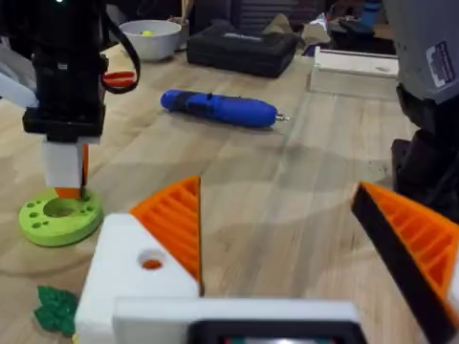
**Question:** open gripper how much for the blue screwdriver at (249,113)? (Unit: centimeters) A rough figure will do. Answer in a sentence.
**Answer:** The breadth of the blue screwdriver at (249,113) is about 4 cm.

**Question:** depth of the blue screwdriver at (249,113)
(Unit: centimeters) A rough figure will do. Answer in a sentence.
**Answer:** In this image, the depth of the blue screwdriver at (249,113) is roughly 57 cm.

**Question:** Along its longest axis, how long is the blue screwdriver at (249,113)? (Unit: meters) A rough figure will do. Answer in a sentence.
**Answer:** Measured end to end, the blue screwdriver at (249,113) is approximately 0.23 m.

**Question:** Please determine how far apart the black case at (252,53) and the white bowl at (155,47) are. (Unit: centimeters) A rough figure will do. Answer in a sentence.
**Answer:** The segment joining the black case at (252,53) and the white bowl at (155,47) has a length of 23 cm.

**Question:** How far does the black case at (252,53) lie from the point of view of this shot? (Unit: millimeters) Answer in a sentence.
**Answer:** The black case at (252,53) lies at roughly 766 mm from the camera.

